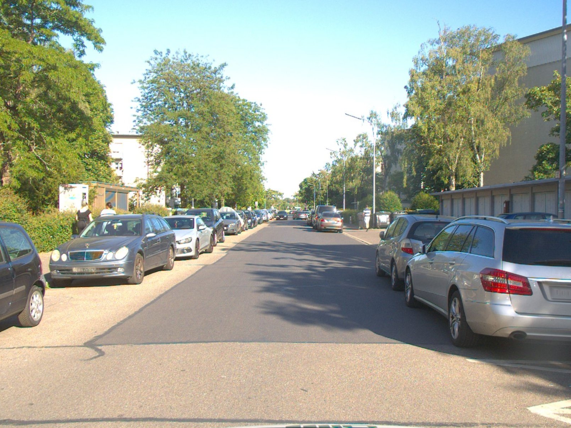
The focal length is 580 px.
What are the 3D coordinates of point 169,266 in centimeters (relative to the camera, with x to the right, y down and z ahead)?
(-304, 133, 1523)

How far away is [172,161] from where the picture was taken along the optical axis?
198 feet

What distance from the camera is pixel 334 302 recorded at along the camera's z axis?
981cm

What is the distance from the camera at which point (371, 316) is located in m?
8.63

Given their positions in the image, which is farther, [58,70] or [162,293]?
[58,70]

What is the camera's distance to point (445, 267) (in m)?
7.56

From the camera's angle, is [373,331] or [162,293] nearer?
[373,331]

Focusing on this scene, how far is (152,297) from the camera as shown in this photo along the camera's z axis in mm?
10648

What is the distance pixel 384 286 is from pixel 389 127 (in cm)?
5815

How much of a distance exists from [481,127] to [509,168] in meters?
4.77

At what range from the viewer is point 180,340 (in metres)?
7.02

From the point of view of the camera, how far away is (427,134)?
46484 millimetres

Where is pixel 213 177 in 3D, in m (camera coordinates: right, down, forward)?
(-7.54, -3.62, 60.65)

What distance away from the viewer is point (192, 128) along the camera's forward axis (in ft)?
213

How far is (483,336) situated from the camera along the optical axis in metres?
6.47

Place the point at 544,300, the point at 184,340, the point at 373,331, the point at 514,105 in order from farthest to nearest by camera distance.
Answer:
the point at 514,105
the point at 373,331
the point at 184,340
the point at 544,300

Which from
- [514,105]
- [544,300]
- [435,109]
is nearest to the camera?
[544,300]

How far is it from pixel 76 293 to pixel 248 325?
5.17 m

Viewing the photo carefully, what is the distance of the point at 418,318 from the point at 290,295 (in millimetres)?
2811

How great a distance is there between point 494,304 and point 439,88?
48.7 metres

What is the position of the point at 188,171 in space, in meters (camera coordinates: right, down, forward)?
(-10.06, -4.15, 59.86)

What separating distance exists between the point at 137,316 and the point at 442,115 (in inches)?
1667

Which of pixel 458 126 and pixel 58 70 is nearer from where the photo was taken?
pixel 58 70
